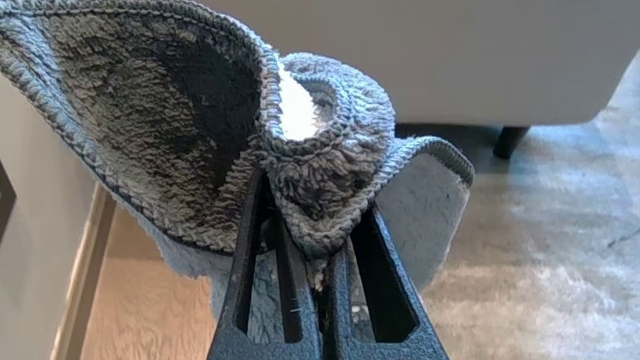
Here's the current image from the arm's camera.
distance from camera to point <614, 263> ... 996 millimeters
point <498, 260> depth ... 972 millimeters
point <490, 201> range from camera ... 1061 millimeters
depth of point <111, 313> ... 829 millimeters
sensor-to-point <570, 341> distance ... 885 millimeters
